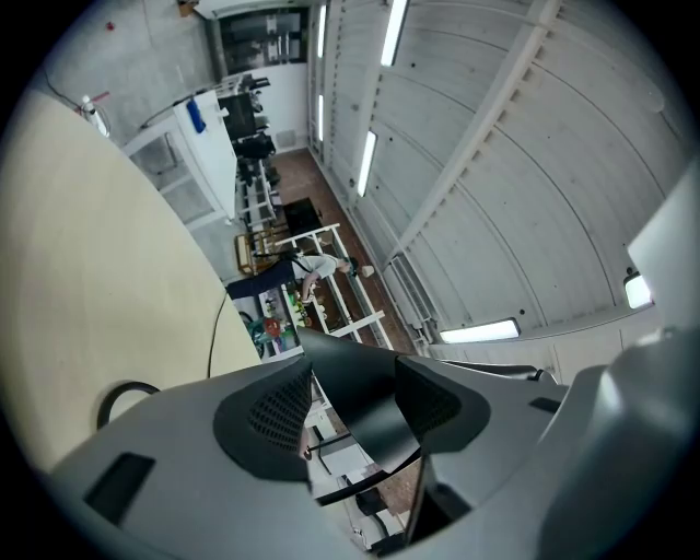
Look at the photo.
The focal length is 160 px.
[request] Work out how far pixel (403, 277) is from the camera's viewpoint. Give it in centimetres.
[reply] 283.6 centimetres
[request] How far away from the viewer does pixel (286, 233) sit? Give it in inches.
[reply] 131.0 inches
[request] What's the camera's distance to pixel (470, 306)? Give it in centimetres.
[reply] 192.0 centimetres
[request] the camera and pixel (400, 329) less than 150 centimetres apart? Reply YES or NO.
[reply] NO
